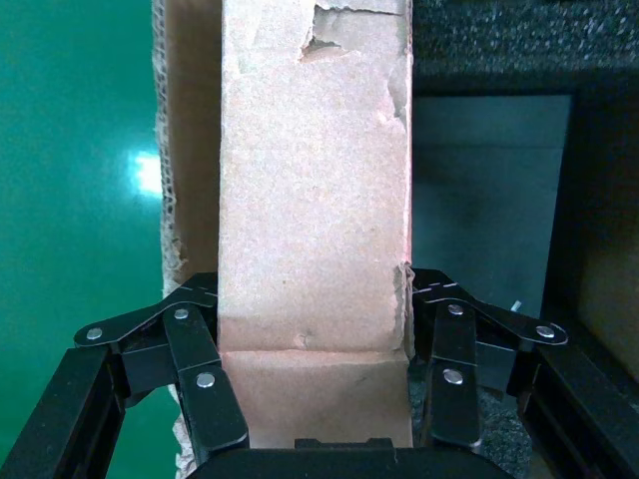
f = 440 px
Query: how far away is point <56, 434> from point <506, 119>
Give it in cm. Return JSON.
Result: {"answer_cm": 36.0}
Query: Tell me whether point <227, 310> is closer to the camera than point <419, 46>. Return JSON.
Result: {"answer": true}
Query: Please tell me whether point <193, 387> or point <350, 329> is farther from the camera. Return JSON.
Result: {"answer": "point <350, 329>"}
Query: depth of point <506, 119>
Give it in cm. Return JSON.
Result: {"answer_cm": 35.1}
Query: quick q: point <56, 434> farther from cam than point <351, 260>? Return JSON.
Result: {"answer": false}
